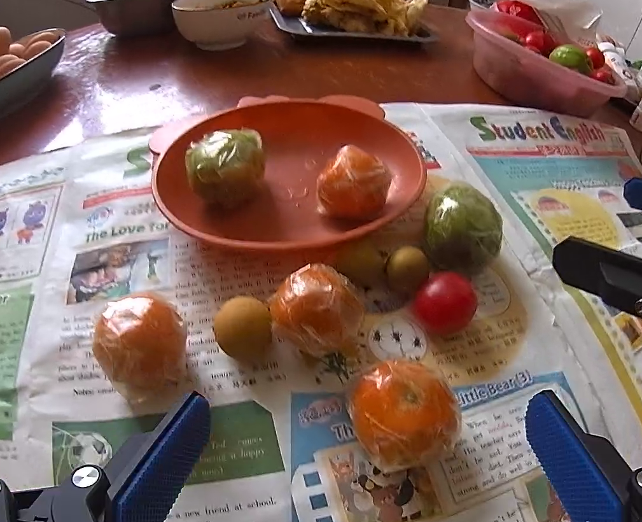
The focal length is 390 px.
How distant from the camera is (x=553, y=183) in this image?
0.921ft

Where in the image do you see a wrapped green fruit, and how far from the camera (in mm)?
(460,226), 183 mm

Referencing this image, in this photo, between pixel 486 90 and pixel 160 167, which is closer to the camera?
pixel 160 167

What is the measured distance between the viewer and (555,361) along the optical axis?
0.173m

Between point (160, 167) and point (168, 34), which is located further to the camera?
point (168, 34)

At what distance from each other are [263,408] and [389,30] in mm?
452

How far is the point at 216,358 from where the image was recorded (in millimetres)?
167

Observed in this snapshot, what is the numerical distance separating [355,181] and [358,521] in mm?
156

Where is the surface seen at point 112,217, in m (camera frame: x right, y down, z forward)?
(-0.126, -0.028, 0.213)

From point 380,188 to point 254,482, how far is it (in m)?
0.150

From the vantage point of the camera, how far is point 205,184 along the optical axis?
19.5 cm

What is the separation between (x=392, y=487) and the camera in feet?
0.444

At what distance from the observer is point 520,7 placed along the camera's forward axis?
0.418 m

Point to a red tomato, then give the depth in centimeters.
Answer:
(444, 303), 16.9 centimeters

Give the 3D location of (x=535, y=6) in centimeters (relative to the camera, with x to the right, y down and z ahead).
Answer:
(28.4, -36.8, 40.5)

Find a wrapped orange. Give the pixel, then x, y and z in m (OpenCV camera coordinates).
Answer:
(352, 182), at (0.016, -0.040, 0.196)

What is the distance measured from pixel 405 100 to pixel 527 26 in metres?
0.278

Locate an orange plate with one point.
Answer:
(295,229)

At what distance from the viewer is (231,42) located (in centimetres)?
38.1

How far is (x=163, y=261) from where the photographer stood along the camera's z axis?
0.647 ft

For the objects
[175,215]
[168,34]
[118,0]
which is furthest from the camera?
[168,34]
